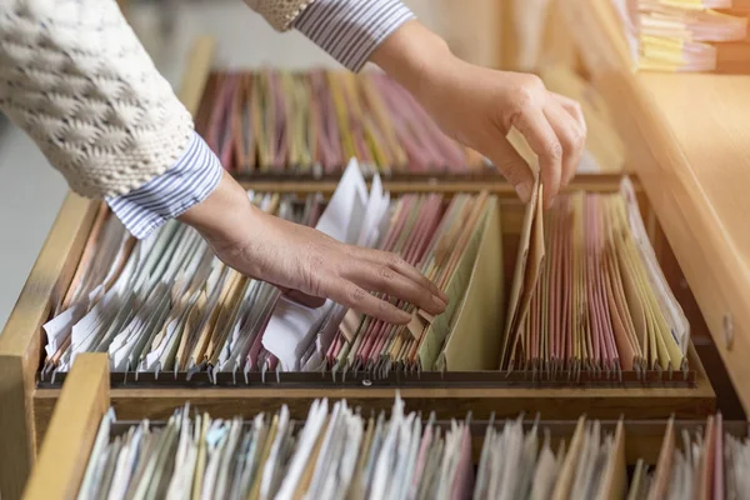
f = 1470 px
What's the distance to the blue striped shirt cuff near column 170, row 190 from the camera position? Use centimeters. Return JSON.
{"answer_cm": 107.8}

